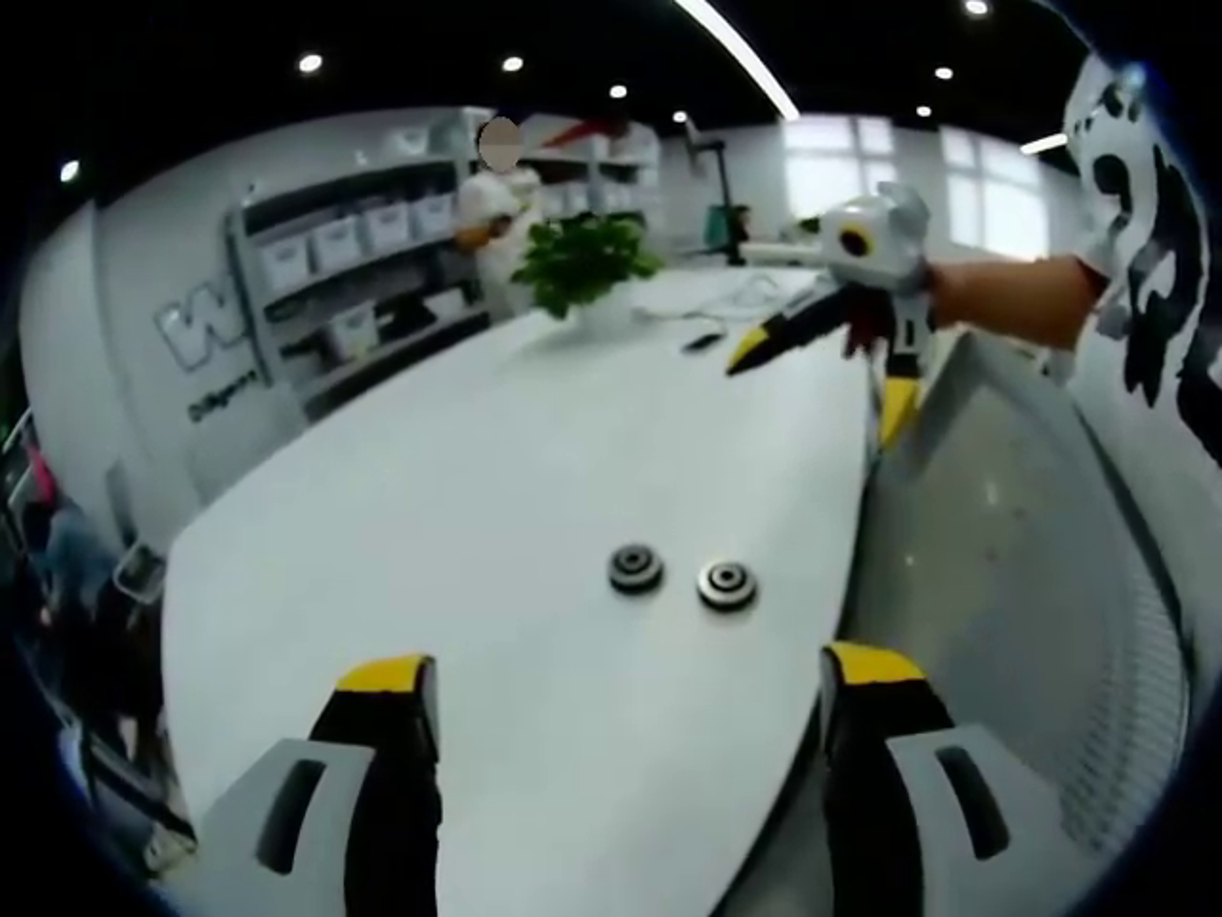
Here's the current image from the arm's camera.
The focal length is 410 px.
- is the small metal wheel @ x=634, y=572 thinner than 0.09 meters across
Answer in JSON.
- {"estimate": true}
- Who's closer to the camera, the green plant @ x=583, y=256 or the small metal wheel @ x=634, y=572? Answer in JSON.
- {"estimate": "small metal wheel"}
